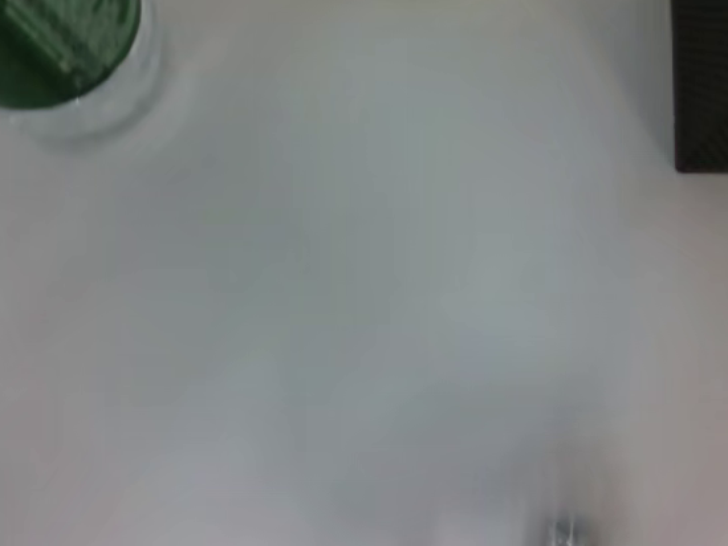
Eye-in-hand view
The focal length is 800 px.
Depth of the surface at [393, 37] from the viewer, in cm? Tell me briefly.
Depth: 24.9 cm.
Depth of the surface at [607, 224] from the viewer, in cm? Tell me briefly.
Depth: 23.1 cm.
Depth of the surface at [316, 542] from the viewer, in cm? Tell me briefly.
Depth: 22.0 cm.
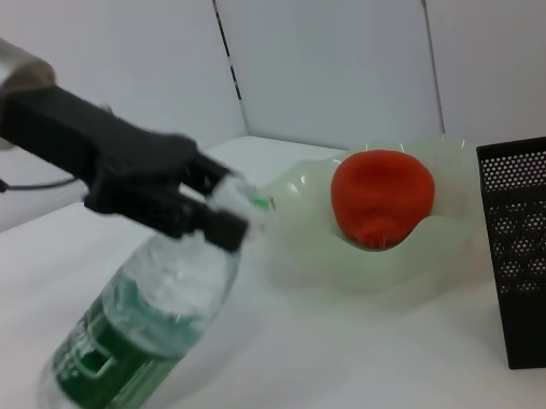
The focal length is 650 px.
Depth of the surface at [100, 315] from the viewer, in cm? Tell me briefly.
Depth: 35.8 cm.
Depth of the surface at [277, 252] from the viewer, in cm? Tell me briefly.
Depth: 57.0 cm.
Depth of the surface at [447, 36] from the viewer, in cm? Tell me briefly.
Depth: 60.3 cm.
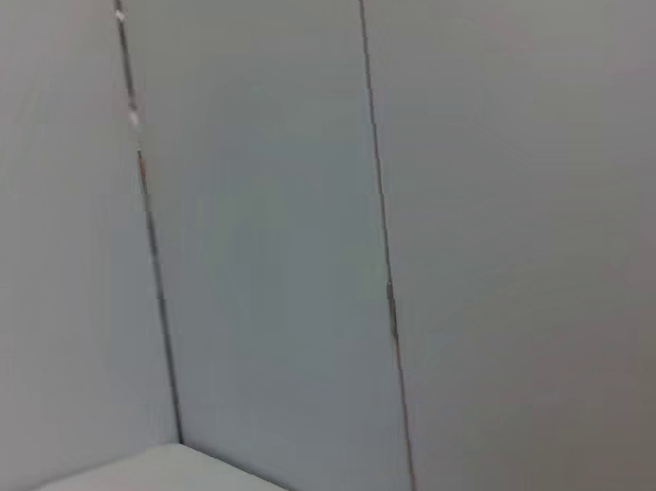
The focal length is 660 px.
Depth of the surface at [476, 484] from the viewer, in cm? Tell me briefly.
Depth: 46.0 cm.
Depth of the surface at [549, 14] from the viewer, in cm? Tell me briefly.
Depth: 36.6 cm.
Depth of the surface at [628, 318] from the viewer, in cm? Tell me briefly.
Depth: 35.9 cm.
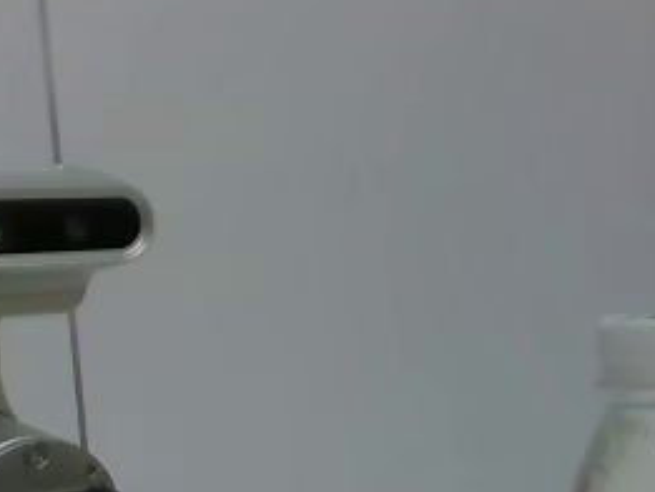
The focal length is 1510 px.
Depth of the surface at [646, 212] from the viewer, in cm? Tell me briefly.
Depth: 98.7 cm.
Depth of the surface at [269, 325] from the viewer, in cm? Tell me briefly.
Depth: 91.1 cm.
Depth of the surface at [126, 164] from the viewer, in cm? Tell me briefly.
Depth: 87.6 cm.
